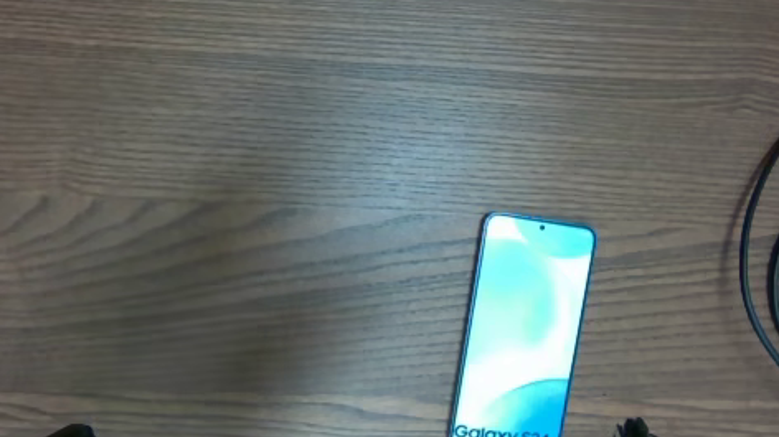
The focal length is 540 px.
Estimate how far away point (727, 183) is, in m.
0.361
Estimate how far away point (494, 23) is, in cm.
33.5
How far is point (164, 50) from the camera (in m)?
0.318
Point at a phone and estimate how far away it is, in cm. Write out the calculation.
Location: (537, 251)
Edges: (465, 328), (576, 347)
Apparent size = √((576 - 465)² + (347 - 328)²) = 113 px
Physical size ≈ 7.5 cm
Depth = focal length × physical size / apparent size = 540 × 7.5 / 113 = 35.8 cm
